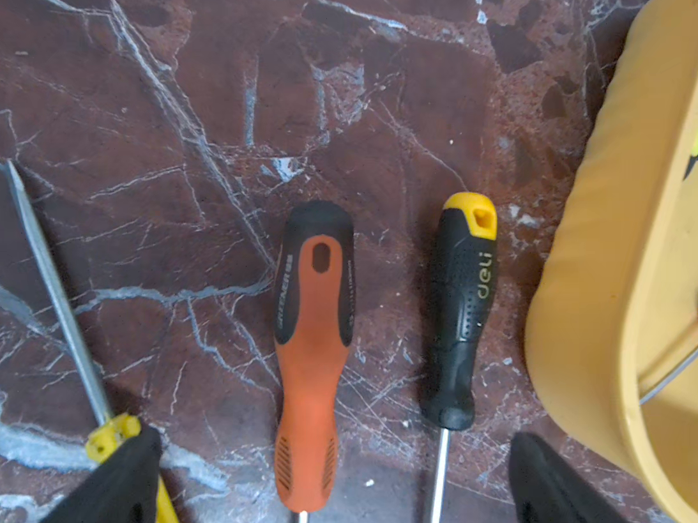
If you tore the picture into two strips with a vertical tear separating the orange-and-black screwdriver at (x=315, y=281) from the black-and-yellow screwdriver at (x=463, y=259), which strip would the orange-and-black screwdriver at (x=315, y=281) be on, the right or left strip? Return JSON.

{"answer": "left"}

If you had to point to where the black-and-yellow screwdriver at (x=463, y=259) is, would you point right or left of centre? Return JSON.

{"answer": "right"}

